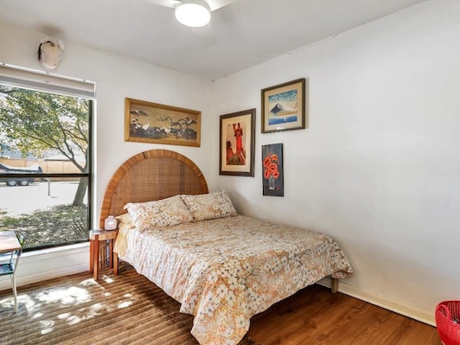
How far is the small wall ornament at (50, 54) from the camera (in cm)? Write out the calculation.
Edge pixels: (50, 37), (50, 70)
Actual size ≈ 32.8 cm
Size in the image = 70 − 37 = 33 px
Focal length ≈ 260 px
Distance from the camera = focal length × actual size / size in the image = 260 × 32.8 / 33 = 258.4 cm
